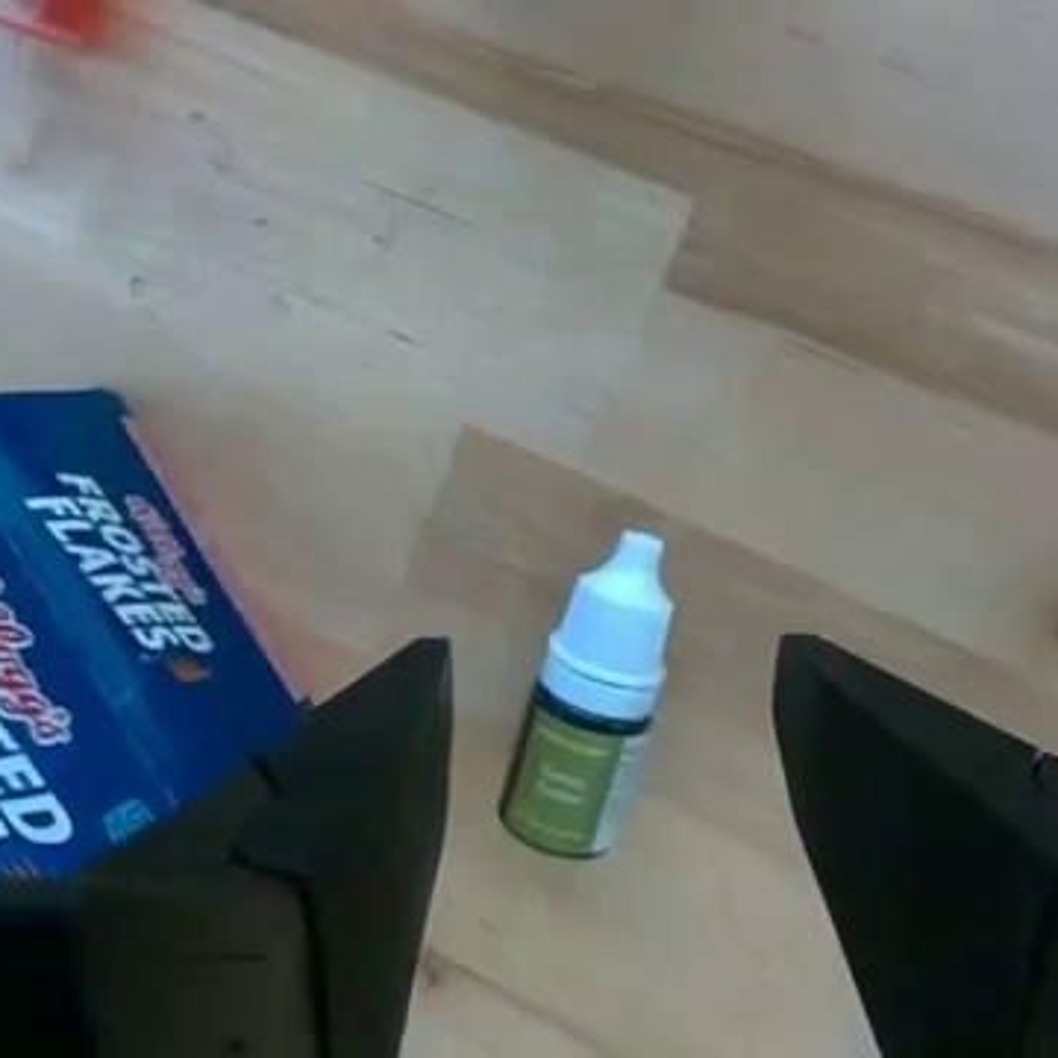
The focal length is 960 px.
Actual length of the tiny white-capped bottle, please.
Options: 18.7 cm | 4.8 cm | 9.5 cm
4.8 cm
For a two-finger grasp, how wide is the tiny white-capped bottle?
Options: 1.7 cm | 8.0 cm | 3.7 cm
1.7 cm
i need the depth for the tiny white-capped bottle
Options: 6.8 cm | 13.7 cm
13.7 cm
